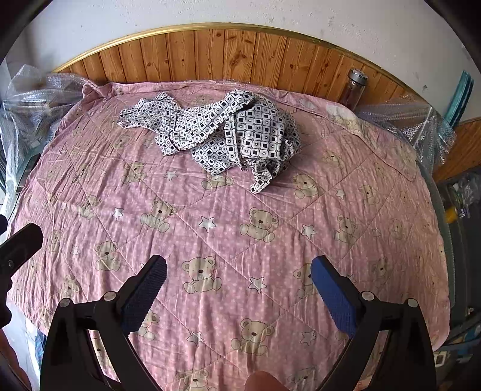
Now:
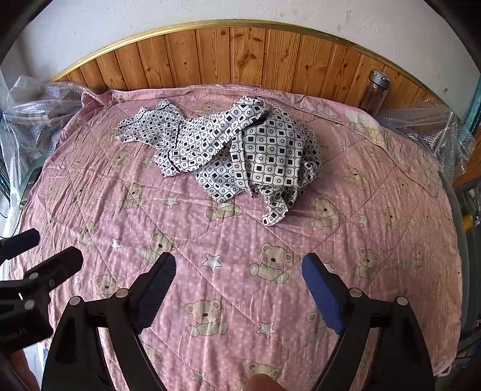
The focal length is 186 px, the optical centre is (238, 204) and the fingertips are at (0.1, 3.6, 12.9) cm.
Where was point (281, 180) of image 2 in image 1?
[266, 153]
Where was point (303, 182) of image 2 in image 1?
[284, 156]
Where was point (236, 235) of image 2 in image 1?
[227, 201]
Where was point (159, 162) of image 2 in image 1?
[160, 142]
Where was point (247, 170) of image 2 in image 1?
[238, 145]
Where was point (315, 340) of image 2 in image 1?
[303, 296]
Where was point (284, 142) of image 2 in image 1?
[268, 123]
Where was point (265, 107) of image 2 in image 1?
[254, 96]
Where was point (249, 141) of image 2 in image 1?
[240, 121]
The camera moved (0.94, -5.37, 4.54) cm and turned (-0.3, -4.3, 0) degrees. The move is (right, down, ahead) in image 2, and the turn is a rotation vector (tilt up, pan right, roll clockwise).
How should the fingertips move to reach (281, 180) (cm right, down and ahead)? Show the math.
Same point in image 1: (266, 153)
Lens distortion: small
Without the rotation = (266, 153) rotated by (0.3, 4.3, 0) degrees = (281, 151)
Parallax in y = 151 - 180 = -29 px
Pixels from centre = 151 - 204 = -53 px
Depth = (focal length * move down - pixels from centre * move ahead) / parallax = (186 * (-5.37) - (-53) * 4.54) / (-29) = (-998.82 - (-240.62)) / (-29) = -758.2 / (-29) = 26.1 cm
Right of the camera: about 6.2 cm
Down from the camera: about -3.4 cm
Offset = (right, down, depth) - fingertips = (6.2, -3.4, 26.1) - (0.1, 3.6, 12.9) = (6.1, -7.0, 13.2) cm
Between the fingers? no
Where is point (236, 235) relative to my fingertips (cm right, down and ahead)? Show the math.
Same point in image 1: (227, 201)
Lens distortion: small
Without the rotation = (227, 201) rotated by (0.3, 4.3, 0) degrees = (241, 200)
Parallax in y = 200 - 235 = -35 px
Pixels from centre = 200 - 204 = -4 px
Depth = (focal length * move down - pixels from centre * move ahead) / parallax = (186 * (-5.37) - (-4) * 4.54) / (-35) = (-998.82 - (-18.16)) / (-35) = -980.66 / (-35) = 28.0 cm
Right of the camera = (x - centre x) * depth / focal length = (236 - 238) * 28.0 / 186 = -0.3 cm
Down from the camera = (y - centre y) * depth / focal length = (235 - 204) * 28.0 / 186 = 4.7 cm
Offset = (right, down, depth) - fingertips = (-0.3, 4.7, 28.0) - (0.1, 3.6, 12.9) = (-0.4, 1.1, 15.1) cm
Between the fingers? no
